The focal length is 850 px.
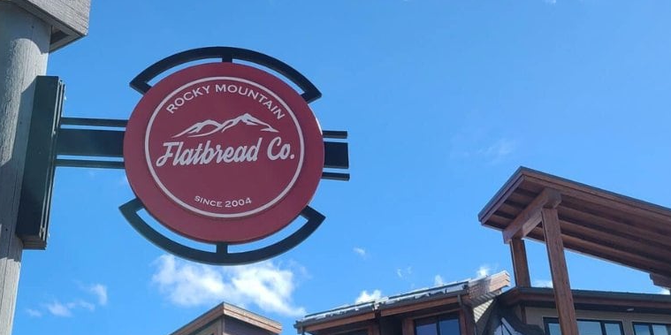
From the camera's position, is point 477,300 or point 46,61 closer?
point 46,61

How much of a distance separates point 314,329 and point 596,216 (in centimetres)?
821

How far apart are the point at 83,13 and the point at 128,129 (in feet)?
2.17

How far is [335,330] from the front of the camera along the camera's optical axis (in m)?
24.1

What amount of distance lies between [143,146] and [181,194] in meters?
0.30

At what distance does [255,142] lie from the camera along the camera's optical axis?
400 cm

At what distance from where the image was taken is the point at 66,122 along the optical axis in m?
3.84

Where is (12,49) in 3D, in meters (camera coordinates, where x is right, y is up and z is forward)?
(-1.47, 0.54, 3.73)

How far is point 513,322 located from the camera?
22886 millimetres

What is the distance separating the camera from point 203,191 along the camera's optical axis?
12.6 feet

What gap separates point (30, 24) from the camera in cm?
386

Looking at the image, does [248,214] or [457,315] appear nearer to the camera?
[248,214]

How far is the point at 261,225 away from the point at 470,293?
19.3 meters

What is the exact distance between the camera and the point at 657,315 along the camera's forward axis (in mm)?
23515

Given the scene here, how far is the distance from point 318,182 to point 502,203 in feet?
66.2

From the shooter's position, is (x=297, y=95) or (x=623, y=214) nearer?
(x=297, y=95)

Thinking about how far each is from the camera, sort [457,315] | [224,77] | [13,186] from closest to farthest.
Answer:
[13,186], [224,77], [457,315]

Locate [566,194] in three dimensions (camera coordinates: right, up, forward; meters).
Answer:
(5.88, -0.70, 22.53)

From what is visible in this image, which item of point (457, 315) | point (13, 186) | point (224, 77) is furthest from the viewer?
point (457, 315)

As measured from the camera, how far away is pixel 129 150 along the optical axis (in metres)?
3.86

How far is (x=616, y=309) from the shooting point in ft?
76.2

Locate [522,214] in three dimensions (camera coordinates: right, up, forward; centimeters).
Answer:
(505, -127, 2374)

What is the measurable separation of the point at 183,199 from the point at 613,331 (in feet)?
69.6
